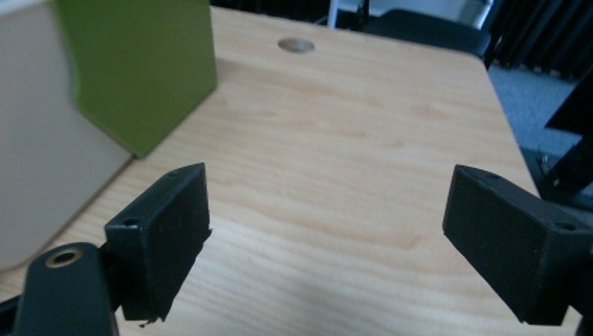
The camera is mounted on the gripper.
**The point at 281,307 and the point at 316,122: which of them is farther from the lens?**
point at 316,122

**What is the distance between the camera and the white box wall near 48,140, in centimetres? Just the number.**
15.5

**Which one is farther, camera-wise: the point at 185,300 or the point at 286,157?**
point at 286,157

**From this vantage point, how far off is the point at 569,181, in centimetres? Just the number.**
113.3

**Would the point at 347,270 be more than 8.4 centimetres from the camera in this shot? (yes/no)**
Yes

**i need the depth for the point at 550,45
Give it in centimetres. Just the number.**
180.5

